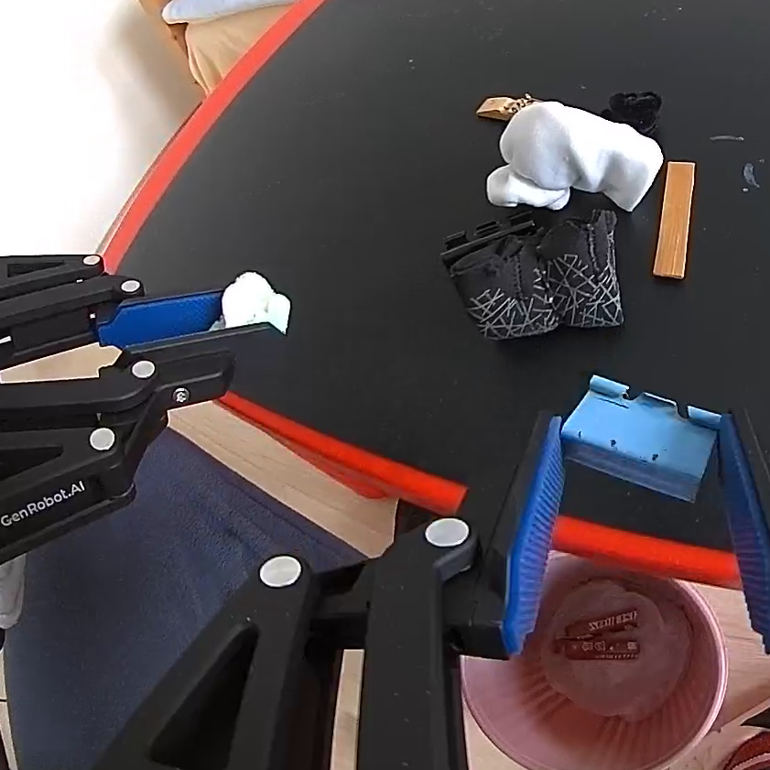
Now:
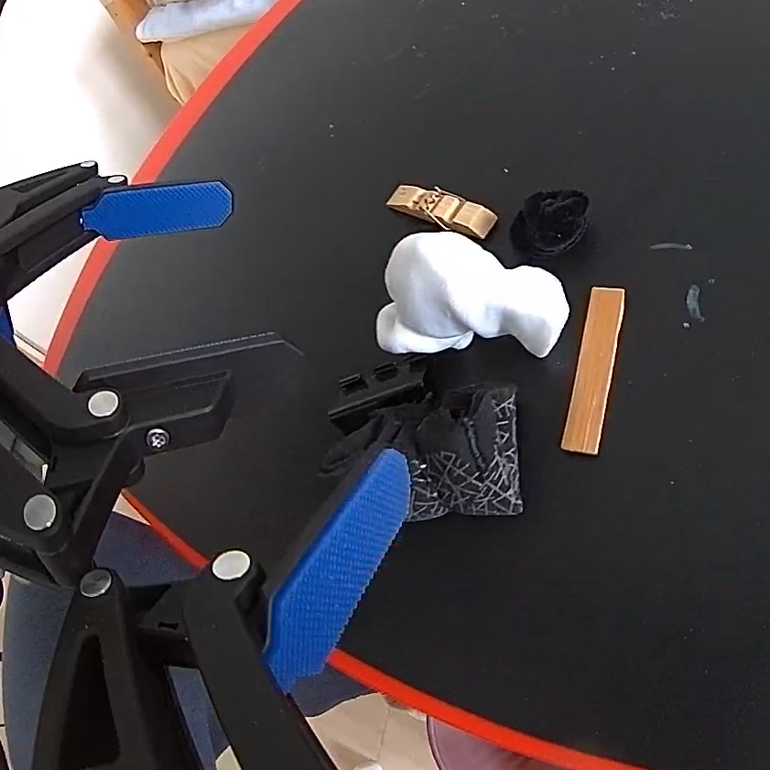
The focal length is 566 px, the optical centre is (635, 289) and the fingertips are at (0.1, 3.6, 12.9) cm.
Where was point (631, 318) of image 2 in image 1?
[701, 184]
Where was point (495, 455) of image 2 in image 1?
[608, 263]
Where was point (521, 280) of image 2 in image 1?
[626, 135]
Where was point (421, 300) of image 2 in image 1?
[544, 148]
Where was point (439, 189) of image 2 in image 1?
[527, 96]
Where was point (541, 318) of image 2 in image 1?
[642, 164]
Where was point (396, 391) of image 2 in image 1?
[509, 231]
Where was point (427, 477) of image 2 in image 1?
[545, 283]
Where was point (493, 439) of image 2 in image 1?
[606, 249]
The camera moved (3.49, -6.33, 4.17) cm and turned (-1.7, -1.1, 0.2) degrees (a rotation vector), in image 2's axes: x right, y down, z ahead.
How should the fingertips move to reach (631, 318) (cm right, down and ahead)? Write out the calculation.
Same point in image 1: (701, 184)
Lens distortion: small
With the camera's turn undone = (701, 184) rotated by (1.7, 1.1, -0.2) degrees = (712, 166)
Parallax in y = 166 - 318 = -152 px
Pixels from centre = 166 - 289 = -123 px
Depth = (focal length × move down - pixels from centre × move ahead) / parallax = (566 × (-6.33) - (-123) × 4.17) / (-152) = (-3582.78 - (-512.91)) / (-152) = -3069.87 / (-152) = 20.2 cm
Right of the camera = (x - centre x) × depth / focal length = (631 - 635) × 20.2 / 566 = -0.1 cm
Down from the camera = (y - centre y) × depth / focal length = (318 - 289) × 20.2 / 566 = 1.0 cm
Offset = (right, down, depth) - fingertips = (-0.1, 1.0, 20.2) - (0.1, 3.6, 12.9) = (-0.2, -2.6, 7.3) cm
Between the fingers? no
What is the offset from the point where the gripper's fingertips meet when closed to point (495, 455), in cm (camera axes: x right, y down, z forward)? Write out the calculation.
Same point in image 1: (608, 263)
Lens distortion: small
With the camera's turn undone = (608, 263) rotated by (1.7, 1.1, -0.2) degrees = (619, 246)
Parallax in y = 246 - 455 = -209 px
Pixels from centre = 246 - 289 = -43 px
Depth = (focal length × move down - pixels from centre × move ahead) / parallax = (566 × (-6.33) - (-43) × 4.17) / (-209) = (-3582.78 - (-179.31)) / (-209) = -3403.47 / (-209) = 16.3 cm
Right of the camera ≈ -4.3 cm
Down from the camera ≈ 5.0 cm
Offset = (right, down, depth) - fingertips = (-4.3, 5.0, 16.3) - (0.1, 3.6, 12.9) = (-4.4, 1.4, 3.4) cm
Between the fingers? no
